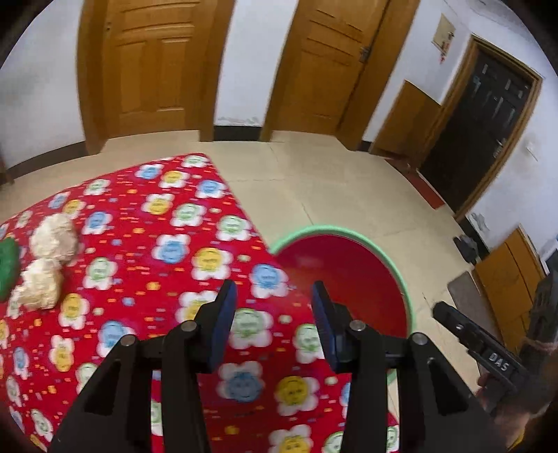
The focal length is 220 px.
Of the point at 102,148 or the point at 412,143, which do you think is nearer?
the point at 102,148

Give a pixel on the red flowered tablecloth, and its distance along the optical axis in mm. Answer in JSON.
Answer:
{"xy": [167, 195], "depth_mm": 249}

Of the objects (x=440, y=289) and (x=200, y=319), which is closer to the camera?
(x=200, y=319)

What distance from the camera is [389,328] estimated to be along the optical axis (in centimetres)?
27.5

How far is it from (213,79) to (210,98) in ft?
0.43

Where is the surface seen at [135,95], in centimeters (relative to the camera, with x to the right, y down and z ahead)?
(-100.0, -95.6, 104.2)

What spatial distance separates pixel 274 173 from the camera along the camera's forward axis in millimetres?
1310

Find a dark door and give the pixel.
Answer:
(488, 115)

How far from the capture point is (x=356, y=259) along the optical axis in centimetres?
33.4

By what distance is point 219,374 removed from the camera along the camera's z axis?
0.14 m

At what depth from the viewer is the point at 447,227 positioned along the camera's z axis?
1.50 m

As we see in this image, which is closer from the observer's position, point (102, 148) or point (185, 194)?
point (185, 194)

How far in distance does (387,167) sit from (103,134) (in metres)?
2.53

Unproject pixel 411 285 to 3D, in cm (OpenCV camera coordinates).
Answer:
(72.9, 30.1, 97.3)

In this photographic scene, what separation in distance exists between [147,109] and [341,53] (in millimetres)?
1599

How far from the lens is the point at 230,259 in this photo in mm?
211

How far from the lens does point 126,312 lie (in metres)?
0.15

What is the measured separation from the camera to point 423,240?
1.27 m

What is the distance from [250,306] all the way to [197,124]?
1.62 meters
